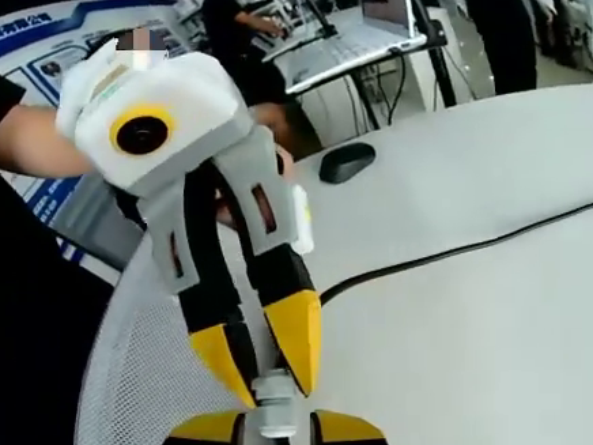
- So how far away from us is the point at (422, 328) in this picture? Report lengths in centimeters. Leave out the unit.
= 23.6
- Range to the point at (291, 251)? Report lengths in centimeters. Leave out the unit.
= 12.3
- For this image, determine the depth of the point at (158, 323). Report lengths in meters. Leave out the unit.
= 0.262
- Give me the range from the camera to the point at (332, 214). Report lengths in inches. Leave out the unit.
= 15.8
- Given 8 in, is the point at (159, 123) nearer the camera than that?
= yep
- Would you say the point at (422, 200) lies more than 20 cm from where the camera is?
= yep
